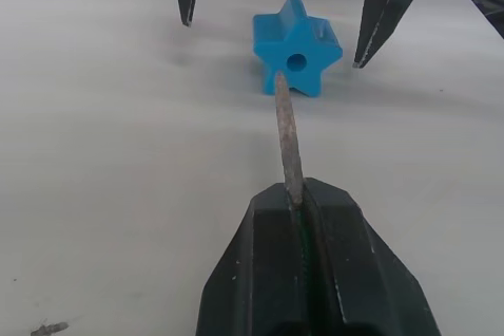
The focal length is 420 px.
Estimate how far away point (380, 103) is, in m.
0.166
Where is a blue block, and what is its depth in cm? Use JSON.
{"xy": [295, 50], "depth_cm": 15.2}
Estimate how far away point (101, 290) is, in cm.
9.8
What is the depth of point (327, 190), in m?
0.084
